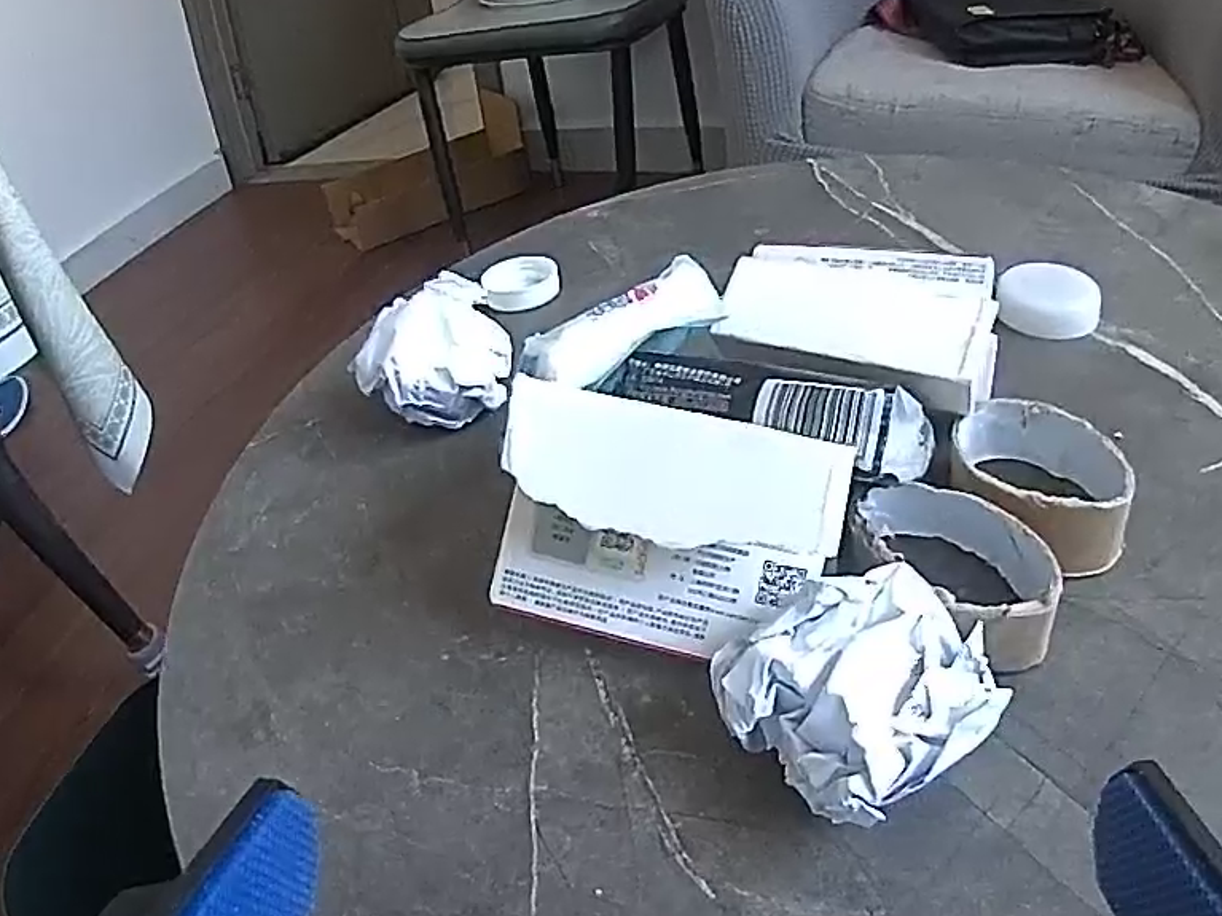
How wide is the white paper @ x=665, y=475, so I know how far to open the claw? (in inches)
around 1.1 inches
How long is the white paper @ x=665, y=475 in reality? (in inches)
around 2.9 inches
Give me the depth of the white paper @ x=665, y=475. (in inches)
around 8.0 inches
